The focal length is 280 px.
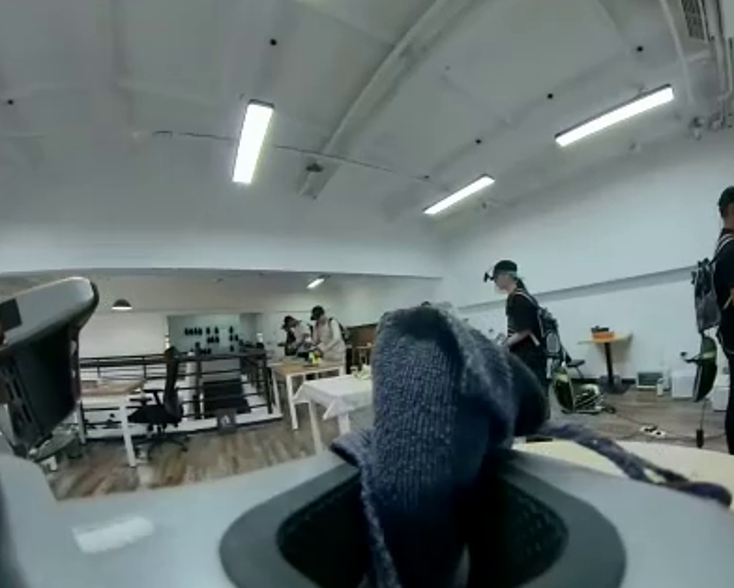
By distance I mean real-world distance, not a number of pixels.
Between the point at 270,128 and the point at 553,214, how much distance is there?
4059 mm

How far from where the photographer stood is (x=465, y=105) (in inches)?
103.92

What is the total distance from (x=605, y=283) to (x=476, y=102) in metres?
2.94

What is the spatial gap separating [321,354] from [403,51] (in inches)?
153.94

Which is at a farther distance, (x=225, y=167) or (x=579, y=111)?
(x=225, y=167)

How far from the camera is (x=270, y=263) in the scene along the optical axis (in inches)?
160.90

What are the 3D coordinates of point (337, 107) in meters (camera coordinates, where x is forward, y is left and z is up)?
(2.870, 0.384, 2.060)

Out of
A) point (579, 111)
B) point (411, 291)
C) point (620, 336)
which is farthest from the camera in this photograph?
point (411, 291)

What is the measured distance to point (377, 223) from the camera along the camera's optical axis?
5.07 meters

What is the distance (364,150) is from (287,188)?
1481mm

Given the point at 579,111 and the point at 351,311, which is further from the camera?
the point at 351,311

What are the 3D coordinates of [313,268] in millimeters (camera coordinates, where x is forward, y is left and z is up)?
(4386, 824, 387)

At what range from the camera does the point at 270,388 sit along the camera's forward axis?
4.26 meters

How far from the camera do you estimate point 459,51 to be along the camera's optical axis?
1.98 metres

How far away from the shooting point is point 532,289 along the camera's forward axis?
400.5 centimetres

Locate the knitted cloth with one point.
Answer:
(425, 414)

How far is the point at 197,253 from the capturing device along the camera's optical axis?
363.0cm

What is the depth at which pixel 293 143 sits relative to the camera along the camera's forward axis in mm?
3412
